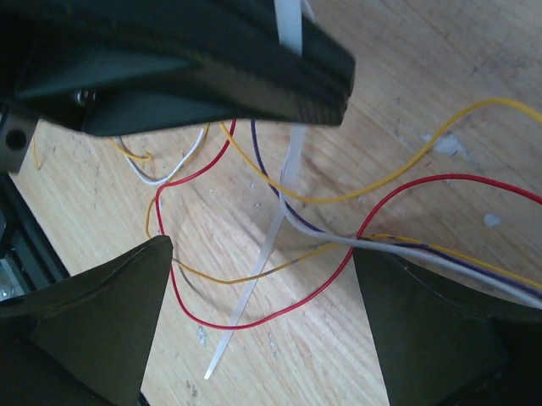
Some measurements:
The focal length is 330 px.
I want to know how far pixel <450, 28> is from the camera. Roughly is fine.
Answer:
~13 centimeters
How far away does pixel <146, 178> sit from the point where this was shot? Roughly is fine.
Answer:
~22 centimeters
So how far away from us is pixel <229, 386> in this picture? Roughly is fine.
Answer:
~20 centimeters
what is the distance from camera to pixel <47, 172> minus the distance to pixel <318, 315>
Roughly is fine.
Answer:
~11 centimeters
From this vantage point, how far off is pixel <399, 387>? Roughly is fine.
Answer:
~10 centimeters
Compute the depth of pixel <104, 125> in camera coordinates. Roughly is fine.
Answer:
~10 centimeters
